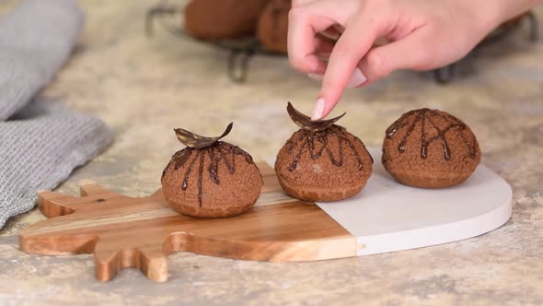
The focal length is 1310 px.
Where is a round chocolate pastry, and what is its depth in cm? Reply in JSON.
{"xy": [211, 177], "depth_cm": 90.0}
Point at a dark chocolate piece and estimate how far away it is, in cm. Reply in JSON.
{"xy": [308, 121], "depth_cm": 93.8}
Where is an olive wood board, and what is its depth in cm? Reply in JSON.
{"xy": [266, 222], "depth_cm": 90.9}
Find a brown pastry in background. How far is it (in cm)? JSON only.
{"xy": [430, 149], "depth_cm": 94.8}
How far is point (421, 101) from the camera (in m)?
1.261
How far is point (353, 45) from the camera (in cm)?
96.2
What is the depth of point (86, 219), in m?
0.911
